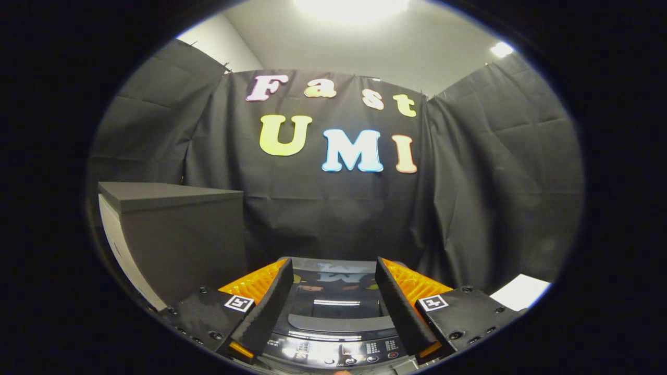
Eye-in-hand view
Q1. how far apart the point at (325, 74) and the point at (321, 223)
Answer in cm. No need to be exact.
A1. That's roughly 126 cm.

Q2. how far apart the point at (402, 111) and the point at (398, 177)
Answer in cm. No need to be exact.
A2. That's roughly 62 cm.

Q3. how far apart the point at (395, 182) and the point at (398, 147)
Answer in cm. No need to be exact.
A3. That's roughly 26 cm.

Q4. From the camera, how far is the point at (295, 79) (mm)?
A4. Roughly 966 mm.

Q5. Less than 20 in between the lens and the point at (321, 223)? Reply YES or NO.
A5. NO.

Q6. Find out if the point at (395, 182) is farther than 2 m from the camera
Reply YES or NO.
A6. NO.

